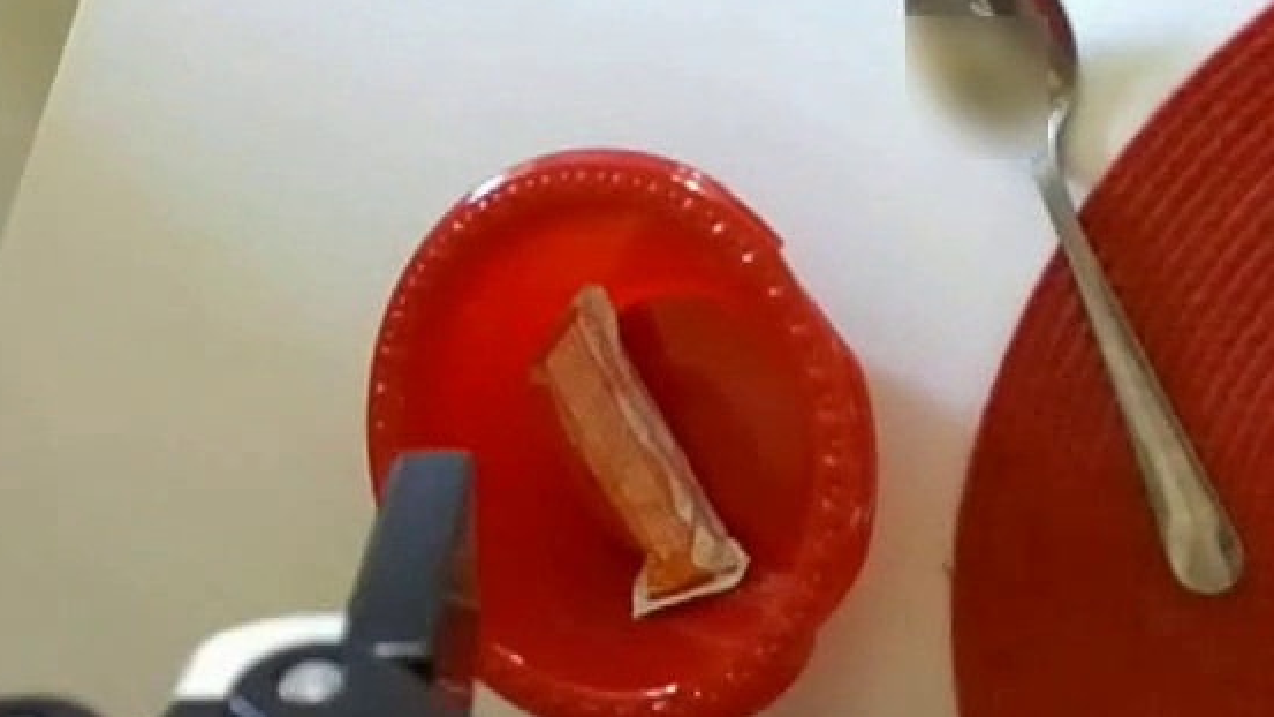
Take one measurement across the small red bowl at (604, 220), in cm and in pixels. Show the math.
Actual size ≈ 15.2 cm
Edge pixels: (488, 184), (766, 704)
Apparent size = sqrt((766 - 488)^2 + (704 - 184)^2) = 590 px
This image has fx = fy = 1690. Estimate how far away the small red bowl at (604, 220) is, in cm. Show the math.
Depth = focal length * actual size / apparent size = 1690 * 15.2 / 590 = 43.5 cm
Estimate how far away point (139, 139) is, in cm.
57.7
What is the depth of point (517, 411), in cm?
47.6
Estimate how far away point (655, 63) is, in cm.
46.6
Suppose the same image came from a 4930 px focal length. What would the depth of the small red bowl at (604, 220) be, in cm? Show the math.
Depth = focal length * actual size / apparent size = 4930 * 15.2 / 590 = 127.0 cm
